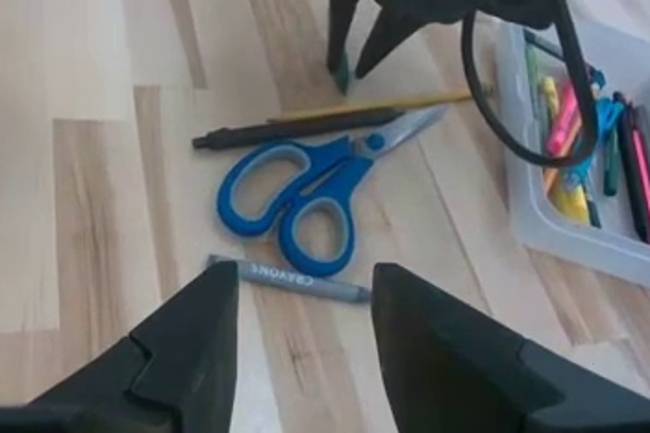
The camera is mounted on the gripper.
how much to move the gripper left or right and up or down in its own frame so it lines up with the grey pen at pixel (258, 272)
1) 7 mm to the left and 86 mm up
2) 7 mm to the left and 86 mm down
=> 2) 7 mm to the left and 86 mm down
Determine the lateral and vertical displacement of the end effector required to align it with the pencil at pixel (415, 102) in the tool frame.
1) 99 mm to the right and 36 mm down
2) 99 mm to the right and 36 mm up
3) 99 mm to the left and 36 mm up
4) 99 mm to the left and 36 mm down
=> 1) 99 mm to the right and 36 mm down
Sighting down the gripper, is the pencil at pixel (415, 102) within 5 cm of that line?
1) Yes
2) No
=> 2) No
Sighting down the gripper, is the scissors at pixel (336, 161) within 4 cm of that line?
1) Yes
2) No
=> 2) No
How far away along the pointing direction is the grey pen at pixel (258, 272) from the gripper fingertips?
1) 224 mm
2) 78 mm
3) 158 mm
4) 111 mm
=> 3) 158 mm
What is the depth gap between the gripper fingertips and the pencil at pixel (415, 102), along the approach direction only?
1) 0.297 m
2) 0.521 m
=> 1) 0.297 m
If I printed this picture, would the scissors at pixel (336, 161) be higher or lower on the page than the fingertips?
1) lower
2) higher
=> 2) higher
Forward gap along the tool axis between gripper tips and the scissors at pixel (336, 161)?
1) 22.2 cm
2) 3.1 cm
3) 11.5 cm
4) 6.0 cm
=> 1) 22.2 cm
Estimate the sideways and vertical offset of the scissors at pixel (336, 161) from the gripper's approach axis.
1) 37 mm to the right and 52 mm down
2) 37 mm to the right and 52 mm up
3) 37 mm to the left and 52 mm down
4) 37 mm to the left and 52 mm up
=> 1) 37 mm to the right and 52 mm down
